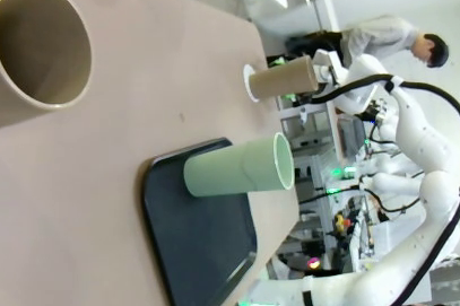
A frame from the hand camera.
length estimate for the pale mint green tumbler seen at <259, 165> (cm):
17.2
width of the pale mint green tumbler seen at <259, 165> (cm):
7.1
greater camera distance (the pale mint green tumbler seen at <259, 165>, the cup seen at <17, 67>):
pale mint green tumbler
